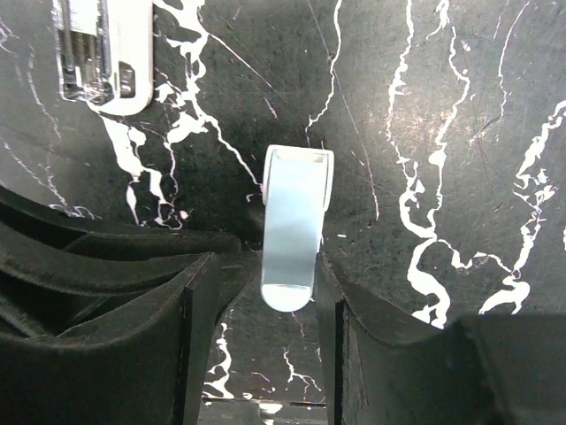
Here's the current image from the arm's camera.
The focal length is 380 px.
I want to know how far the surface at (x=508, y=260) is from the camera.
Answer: Depth: 19.1 centimetres.
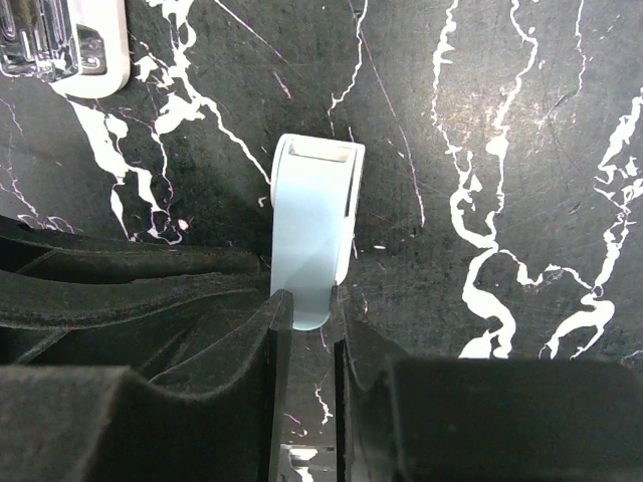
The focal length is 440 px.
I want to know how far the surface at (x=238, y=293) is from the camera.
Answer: Depth: 15.2 centimetres.
